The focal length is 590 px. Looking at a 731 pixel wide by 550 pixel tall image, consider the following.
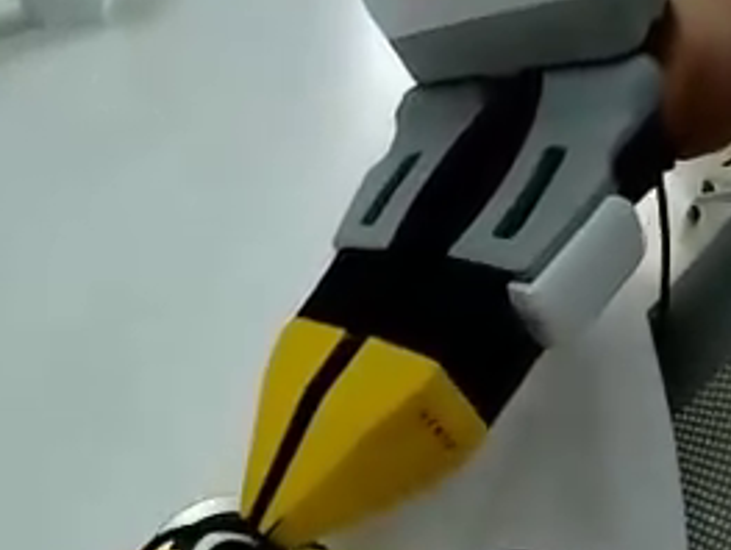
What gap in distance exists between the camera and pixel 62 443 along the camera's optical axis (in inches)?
6.26

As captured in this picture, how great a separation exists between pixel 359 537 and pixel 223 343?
0.088m

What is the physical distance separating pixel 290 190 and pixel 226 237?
0.055 m

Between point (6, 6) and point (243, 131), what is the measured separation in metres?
0.777

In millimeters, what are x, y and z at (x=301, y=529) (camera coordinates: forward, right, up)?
(112, -12, -52)

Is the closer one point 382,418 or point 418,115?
point 382,418

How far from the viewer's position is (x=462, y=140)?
0.493 ft

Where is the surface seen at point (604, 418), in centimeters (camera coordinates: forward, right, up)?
(19.4, 8.7, -4.9)

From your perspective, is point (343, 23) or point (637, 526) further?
point (343, 23)

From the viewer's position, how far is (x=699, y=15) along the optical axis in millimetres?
150

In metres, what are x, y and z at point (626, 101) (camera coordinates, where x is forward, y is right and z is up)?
(0.120, 0.060, 0.038)

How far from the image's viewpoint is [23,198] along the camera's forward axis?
275 millimetres

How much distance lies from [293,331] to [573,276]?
6.7 centimetres

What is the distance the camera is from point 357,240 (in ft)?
0.492

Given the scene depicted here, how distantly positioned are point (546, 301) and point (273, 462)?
0.064 meters

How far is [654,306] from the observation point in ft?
0.821

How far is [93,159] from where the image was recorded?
317 millimetres

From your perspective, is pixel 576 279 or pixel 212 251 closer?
pixel 576 279

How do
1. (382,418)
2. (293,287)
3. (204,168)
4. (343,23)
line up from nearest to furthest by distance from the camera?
(382,418)
(293,287)
(204,168)
(343,23)

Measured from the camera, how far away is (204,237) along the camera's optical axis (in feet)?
0.844

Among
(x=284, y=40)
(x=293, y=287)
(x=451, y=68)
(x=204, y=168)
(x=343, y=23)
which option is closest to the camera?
(x=451, y=68)

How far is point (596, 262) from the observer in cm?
11.1

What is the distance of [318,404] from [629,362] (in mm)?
150
